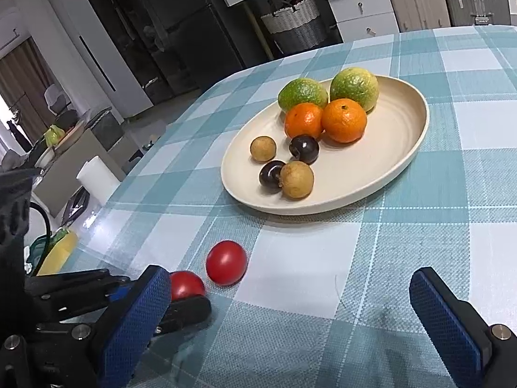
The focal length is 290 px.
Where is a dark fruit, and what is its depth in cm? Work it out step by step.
Position in the image: (304, 147)
Edge pixels: (292, 139), (317, 156)
Span in pixels = √((317 - 292)² + (156 - 139)²) = 30 px
Physical span ≈ 2.7 cm
Depth = focal length · physical span / span in pixels = 290 · 2.7 / 30 = 26.1 cm
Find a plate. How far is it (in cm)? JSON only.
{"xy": [351, 172], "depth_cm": 23.1}
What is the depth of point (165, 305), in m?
0.098
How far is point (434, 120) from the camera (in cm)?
24.3
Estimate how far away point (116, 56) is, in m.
2.653
